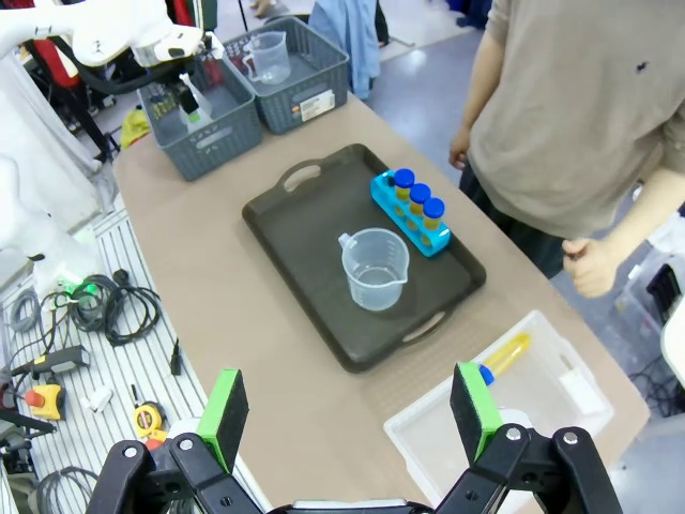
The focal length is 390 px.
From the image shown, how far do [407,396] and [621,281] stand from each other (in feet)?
5.220

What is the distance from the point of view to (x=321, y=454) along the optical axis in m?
0.539

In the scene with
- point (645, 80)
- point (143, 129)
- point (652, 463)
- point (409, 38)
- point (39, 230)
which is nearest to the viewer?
point (645, 80)

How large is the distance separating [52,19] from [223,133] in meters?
0.426

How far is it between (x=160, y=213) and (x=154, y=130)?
0.602ft

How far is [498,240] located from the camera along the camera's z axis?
679mm

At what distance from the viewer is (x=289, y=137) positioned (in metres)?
0.839

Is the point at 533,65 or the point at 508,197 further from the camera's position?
the point at 508,197

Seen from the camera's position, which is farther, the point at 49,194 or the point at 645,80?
the point at 49,194

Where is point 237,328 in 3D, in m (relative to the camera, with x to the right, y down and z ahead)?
(-0.182, 0.109, 0.645)

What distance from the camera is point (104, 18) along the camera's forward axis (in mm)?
458

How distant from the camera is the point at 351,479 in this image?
0.519 meters

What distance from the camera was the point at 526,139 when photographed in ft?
1.975

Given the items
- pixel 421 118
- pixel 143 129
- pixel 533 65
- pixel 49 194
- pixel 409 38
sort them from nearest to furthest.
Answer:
pixel 533 65 → pixel 49 194 → pixel 143 129 → pixel 421 118 → pixel 409 38

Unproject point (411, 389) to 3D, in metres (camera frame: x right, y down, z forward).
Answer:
(0.106, 0.193, 0.575)

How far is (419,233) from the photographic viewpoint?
658mm

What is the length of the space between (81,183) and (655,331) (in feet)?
9.999

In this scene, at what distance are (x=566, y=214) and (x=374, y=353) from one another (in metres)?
0.445

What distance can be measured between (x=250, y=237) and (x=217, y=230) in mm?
75

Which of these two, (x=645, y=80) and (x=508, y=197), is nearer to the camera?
(x=645, y=80)

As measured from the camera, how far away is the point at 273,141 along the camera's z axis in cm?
83.8

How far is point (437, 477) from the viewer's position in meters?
0.509

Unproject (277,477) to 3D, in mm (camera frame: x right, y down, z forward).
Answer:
(-100, 324, 527)
